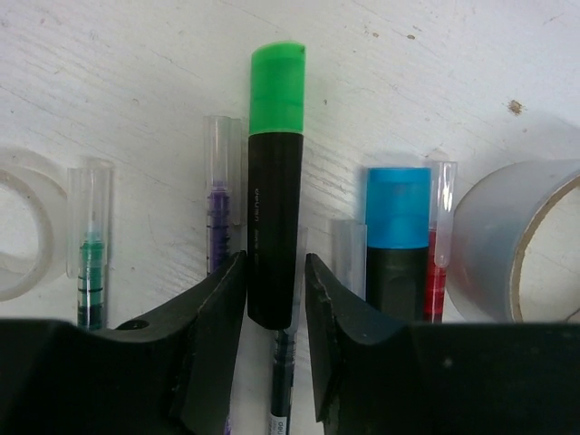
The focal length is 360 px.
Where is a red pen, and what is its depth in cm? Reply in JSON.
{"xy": [444, 171], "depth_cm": 14.5}
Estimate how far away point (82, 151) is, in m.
0.144
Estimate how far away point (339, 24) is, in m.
0.145
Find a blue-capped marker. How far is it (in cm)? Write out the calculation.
Position in the image: (397, 190)
Opposite edges: (367, 242), (427, 244)
Span in the image = sqrt((427 - 367)^2 + (244 - 242)^2) = 60 px
Actual span: about 2.5 cm
Distance = focal length * actual span / span in the image = 360 * 2.5 / 60 = 15.0 cm
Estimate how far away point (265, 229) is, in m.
0.125
